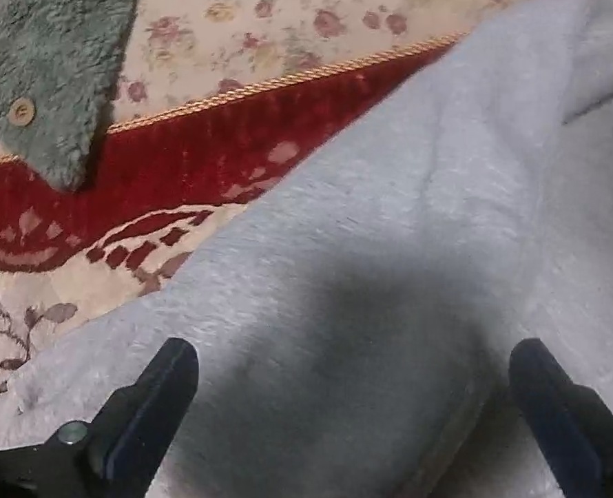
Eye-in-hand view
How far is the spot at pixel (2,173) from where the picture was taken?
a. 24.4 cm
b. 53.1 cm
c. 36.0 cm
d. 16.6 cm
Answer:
c
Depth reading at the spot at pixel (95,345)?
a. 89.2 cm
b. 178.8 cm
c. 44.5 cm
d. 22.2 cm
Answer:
d
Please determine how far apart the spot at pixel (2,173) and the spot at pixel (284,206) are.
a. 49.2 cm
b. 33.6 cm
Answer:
b
